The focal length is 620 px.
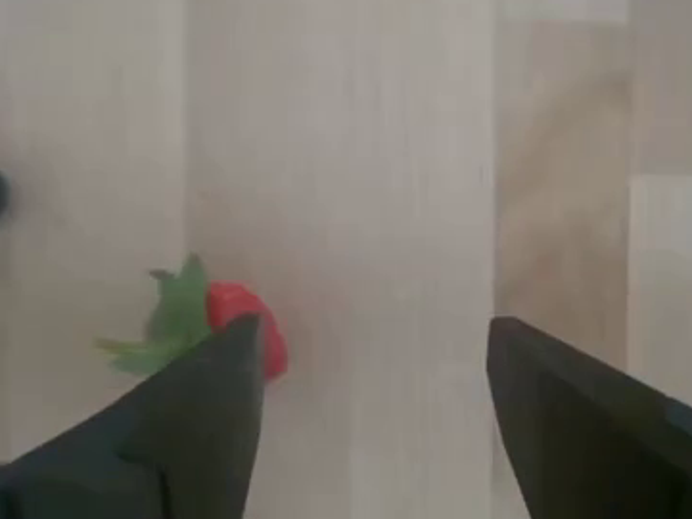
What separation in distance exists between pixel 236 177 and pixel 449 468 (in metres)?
0.11

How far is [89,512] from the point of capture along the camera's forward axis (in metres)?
0.05

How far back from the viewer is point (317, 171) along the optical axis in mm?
186

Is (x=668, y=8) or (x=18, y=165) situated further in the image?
(x=668, y=8)

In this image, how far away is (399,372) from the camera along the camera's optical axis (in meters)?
0.19

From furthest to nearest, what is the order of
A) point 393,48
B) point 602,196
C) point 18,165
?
point 602,196
point 393,48
point 18,165

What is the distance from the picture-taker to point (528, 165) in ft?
0.67

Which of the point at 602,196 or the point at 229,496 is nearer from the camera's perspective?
the point at 229,496

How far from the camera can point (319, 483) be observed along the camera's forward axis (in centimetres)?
18.8

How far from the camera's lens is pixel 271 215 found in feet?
0.60

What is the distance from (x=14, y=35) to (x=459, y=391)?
166 millimetres

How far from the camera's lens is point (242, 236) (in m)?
0.18

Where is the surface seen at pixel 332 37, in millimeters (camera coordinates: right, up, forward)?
(-4, 67, 187)

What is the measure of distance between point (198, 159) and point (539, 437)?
0.409 feet

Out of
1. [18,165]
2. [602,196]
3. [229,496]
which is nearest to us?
[229,496]

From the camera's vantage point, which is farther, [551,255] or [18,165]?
[551,255]

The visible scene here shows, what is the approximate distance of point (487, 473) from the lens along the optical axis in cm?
20.3

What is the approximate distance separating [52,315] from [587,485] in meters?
0.14

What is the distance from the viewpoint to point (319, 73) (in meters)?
0.19

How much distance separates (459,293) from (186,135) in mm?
96

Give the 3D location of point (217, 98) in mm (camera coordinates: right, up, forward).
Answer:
(-37, 47, 178)

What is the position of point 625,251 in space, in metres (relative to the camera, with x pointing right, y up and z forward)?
(0.094, 0.003, 0.215)

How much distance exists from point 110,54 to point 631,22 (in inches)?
6.71
